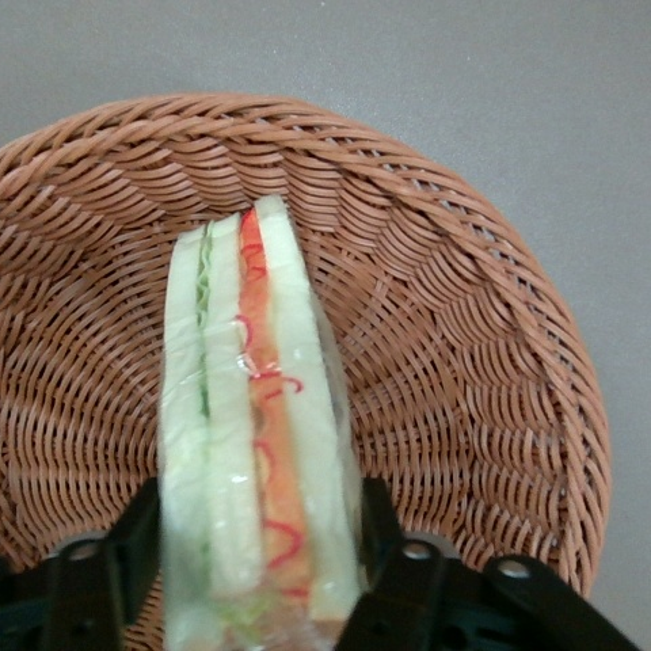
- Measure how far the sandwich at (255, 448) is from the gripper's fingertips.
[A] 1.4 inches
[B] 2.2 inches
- [A]
